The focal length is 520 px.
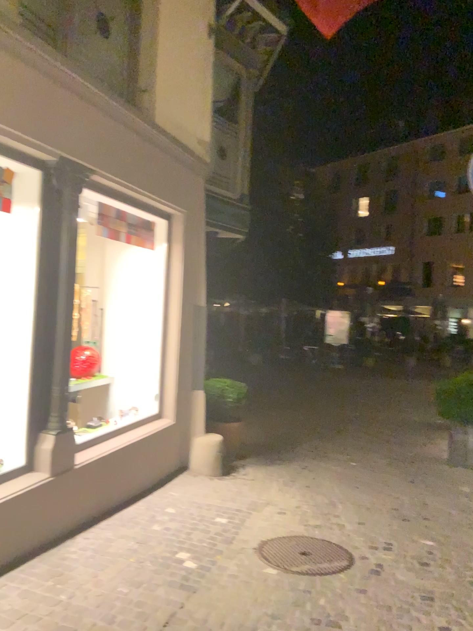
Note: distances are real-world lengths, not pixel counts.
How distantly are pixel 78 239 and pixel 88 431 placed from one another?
158cm

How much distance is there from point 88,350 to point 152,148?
1.93 m

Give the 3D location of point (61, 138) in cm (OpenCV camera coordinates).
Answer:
(-117, -115, 353)

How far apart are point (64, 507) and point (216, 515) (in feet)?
4.67

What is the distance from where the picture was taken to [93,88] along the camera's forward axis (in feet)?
12.6

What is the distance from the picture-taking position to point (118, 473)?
4473mm

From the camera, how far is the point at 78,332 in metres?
3.94

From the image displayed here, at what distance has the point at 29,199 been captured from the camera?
3.84 metres

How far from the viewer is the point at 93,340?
13.4 ft

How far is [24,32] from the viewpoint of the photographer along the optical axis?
127 inches

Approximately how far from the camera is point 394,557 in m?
3.92

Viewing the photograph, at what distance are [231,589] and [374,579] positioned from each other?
38.9 inches

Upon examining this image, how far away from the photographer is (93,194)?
13.5 feet

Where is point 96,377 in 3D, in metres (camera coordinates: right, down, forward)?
(-1.09, 0.54, 4.11)

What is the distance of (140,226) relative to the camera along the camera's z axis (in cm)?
497

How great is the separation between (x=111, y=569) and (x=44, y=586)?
44 centimetres

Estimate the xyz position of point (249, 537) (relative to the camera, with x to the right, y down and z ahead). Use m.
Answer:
(0.11, 1.82, 4.18)
